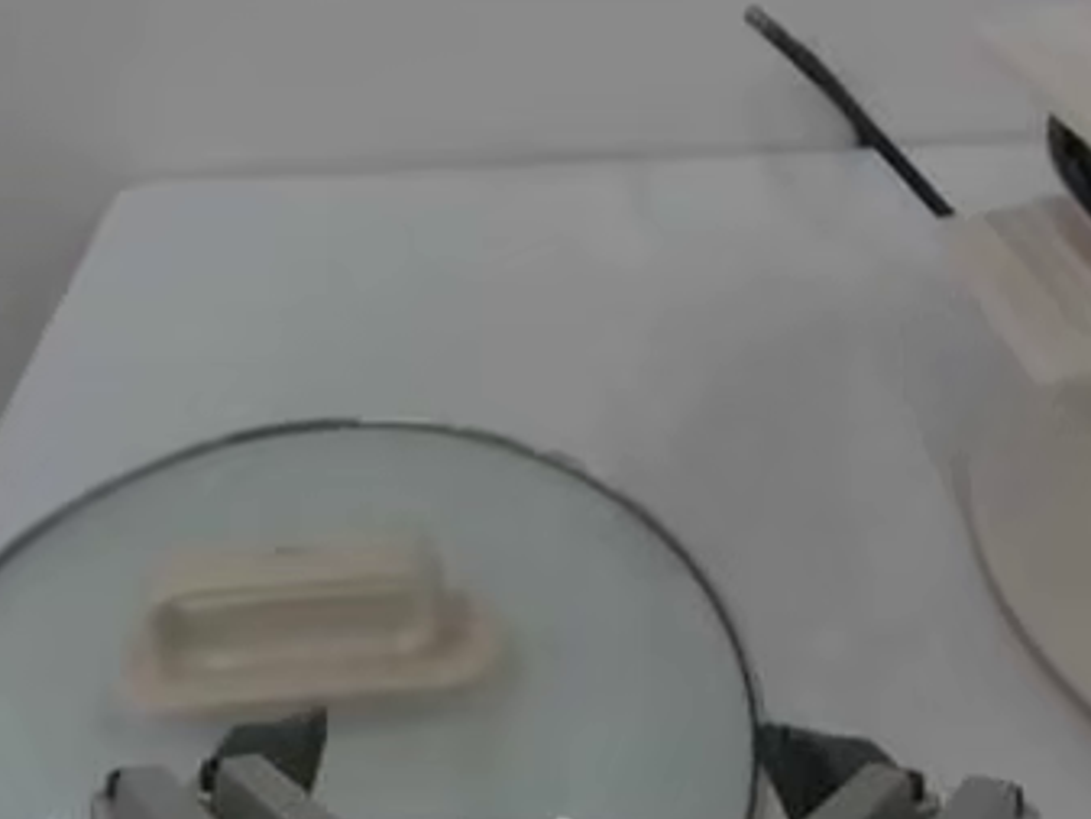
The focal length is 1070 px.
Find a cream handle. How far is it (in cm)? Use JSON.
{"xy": [305, 626], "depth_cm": 30.8}
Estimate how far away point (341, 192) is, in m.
0.62
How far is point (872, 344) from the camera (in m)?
0.50
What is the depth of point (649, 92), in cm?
62.1
